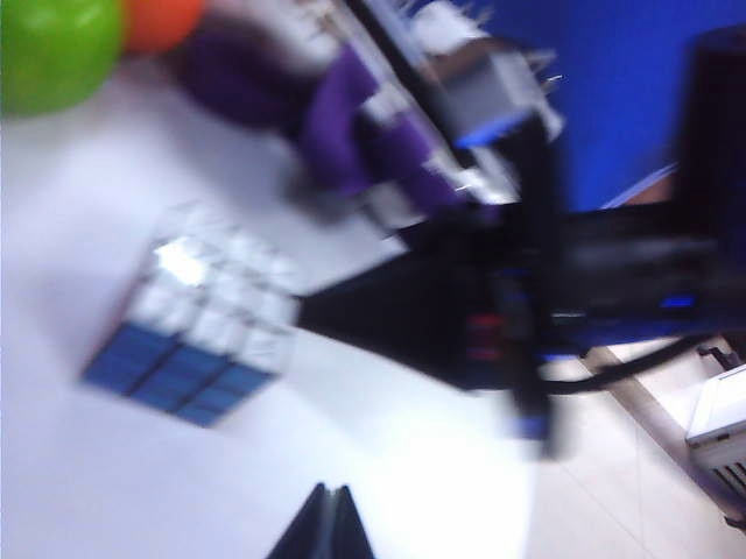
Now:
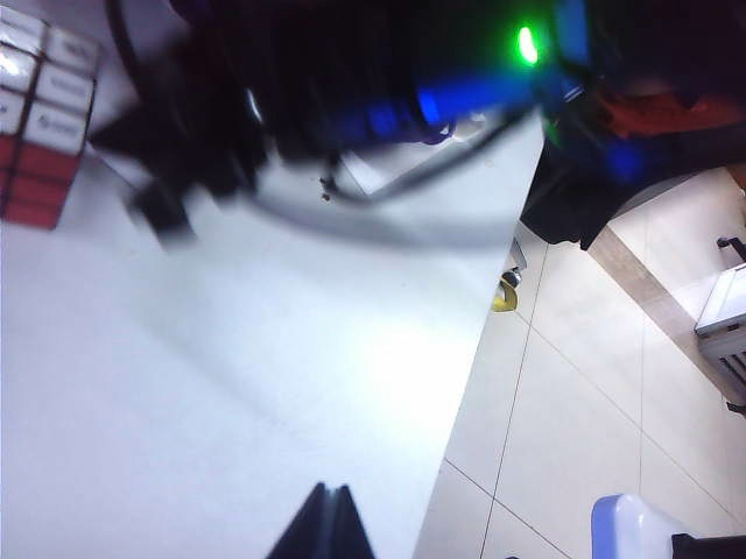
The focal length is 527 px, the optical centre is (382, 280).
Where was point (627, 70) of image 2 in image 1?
moved
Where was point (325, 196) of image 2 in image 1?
hidden
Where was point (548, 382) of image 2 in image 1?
[548, 493]
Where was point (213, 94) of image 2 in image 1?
moved
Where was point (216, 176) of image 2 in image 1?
moved
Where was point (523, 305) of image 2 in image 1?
hidden
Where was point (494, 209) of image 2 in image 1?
hidden
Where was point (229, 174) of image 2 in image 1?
moved
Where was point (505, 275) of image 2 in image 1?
hidden
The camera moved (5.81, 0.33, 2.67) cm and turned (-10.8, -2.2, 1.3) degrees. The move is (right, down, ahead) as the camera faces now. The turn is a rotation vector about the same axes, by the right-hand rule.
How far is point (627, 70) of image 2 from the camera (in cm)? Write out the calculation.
Same point in image 1: it moved, so can't triangulate
Depth by eye ~ 15.0 cm
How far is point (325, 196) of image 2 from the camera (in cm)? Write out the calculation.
Same point in image 1: hidden, so can't triangulate
Depth by eye ~ 33.0 cm
